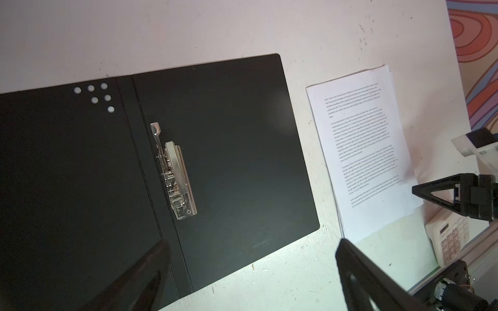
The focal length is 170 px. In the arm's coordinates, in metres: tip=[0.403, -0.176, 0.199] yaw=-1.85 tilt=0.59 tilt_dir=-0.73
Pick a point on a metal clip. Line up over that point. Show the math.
Metal clip: at (179, 190)
Going straight down, the gripper lands at: (215, 195)
Error right in the image ≈ -0.050 m
Error up in the image ≈ 0.013 m
Image right, in the arm's axes = (cos(yaw), sin(yaw)) = (cos(-1.85), sin(-1.85)) = (-0.276, -0.961)
Image up, in the arm's axes = (-sin(yaw), cos(yaw)) = (0.961, -0.276)
Move = error right · image right + error up · image up = -0.050 · (-0.276, -0.961) + 0.013 · (0.961, -0.276) = (0.026, 0.044) m
Target = tip + move = (0.403, -0.176) + (0.026, 0.044) = (0.429, -0.132) m
Length of the move = √(0.026² + 0.044²) = 0.051 m
Lined up before the move (within 0.02 m)? 0.051 ≥ 0.02, so no
